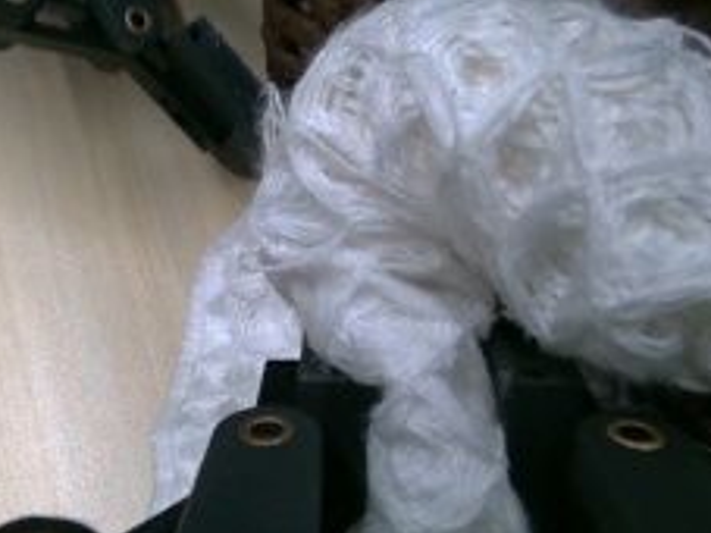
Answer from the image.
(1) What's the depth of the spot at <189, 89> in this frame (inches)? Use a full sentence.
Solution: In camera coordinates, the spot at <189, 89> has a depth of 5.7 in.
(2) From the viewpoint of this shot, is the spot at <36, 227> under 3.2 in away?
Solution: no
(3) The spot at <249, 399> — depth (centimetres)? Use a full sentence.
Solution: From where the picture was taken, the spot at <249, 399> is about 10.4 cm away.
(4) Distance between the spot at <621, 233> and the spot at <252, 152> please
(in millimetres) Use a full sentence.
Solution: The vector from the spot at <621, 233> to the spot at <252, 152> has a length of 105 mm.
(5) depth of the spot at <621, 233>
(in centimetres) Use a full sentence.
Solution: The spot at <621, 233> lies at roughly 6.8 cm from the camera.
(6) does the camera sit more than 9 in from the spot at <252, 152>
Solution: no
